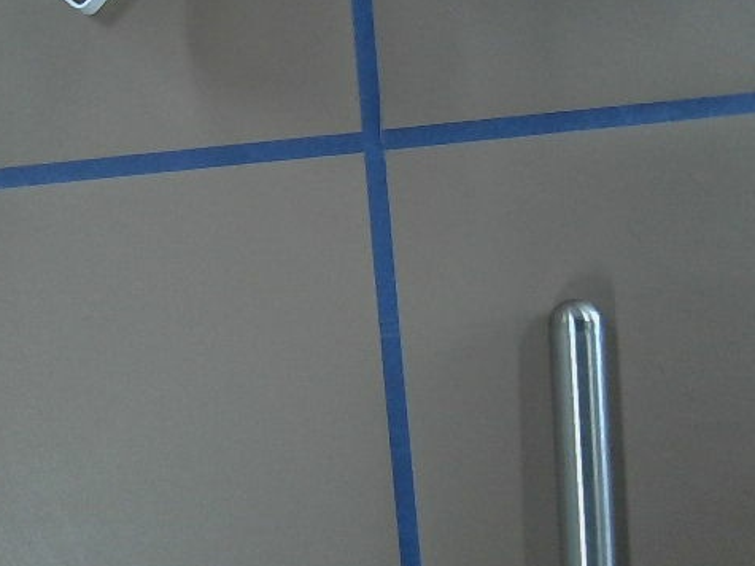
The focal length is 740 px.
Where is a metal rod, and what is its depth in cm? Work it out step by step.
Position in the image: (584, 476)
Edge pixels: (558, 454), (609, 451)
Apparent span = √((609 − 558)² + (454 − 451)²) = 51 px
True span ≈ 2.4 cm
Distance = focal length × true span / apparent span = 740 × 2.4 / 51 = 34.8 cm
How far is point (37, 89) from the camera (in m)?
0.351
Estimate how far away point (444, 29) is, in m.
0.347
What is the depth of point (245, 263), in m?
0.354
